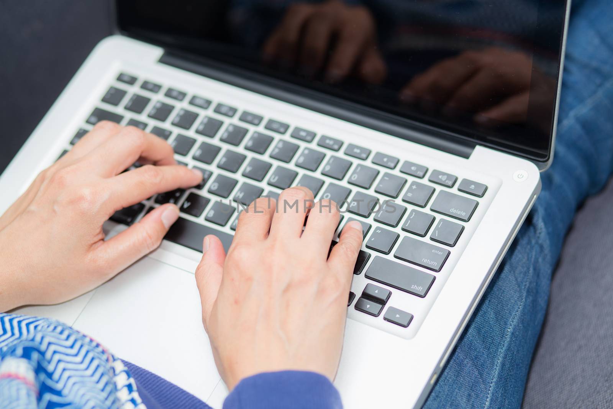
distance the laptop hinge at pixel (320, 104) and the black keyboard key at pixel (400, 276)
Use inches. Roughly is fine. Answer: Straight line: 6in.
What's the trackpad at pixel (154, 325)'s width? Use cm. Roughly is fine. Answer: It's about 10cm across.
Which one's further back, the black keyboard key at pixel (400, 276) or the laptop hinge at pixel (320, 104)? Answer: Looks like the laptop hinge.
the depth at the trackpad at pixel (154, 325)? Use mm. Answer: 540mm from the camera.
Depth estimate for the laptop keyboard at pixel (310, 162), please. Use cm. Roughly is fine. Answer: I'd say 59cm.
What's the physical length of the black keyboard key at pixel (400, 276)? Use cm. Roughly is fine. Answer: 4cm end to end.
